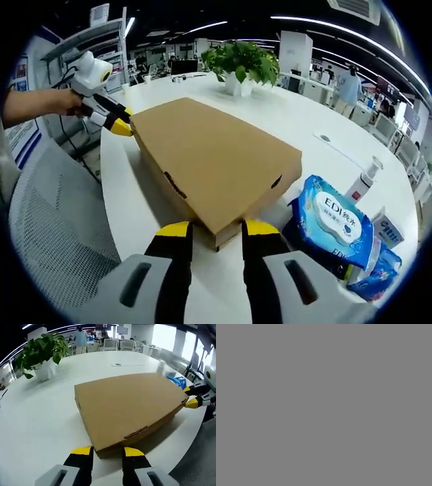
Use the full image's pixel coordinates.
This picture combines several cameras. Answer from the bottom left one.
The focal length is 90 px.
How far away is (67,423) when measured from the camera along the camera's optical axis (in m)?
0.22

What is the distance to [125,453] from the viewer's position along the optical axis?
0.09 meters

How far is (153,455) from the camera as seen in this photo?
6.22 inches

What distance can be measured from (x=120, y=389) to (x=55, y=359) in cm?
37.4

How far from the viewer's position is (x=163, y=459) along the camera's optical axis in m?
0.14

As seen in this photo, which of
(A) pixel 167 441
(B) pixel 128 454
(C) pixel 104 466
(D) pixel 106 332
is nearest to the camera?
(B) pixel 128 454

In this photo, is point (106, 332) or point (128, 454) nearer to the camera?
point (128, 454)

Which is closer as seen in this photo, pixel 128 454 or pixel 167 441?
pixel 128 454

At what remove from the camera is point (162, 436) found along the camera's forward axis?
0.19m

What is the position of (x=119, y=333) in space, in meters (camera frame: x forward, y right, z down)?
(2.617, 0.468, -2.951)

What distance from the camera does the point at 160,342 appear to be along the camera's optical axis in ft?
10.11

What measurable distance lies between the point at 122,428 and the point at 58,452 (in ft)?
0.55

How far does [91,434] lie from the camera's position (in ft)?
0.34

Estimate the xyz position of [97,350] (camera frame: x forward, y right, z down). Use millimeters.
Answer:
(2569, -370, -1885)

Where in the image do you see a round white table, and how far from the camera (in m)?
(34, 419), 0.220 m

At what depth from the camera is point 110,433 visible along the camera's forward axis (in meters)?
0.11

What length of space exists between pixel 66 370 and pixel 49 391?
22.9 cm

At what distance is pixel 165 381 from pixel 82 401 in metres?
0.24
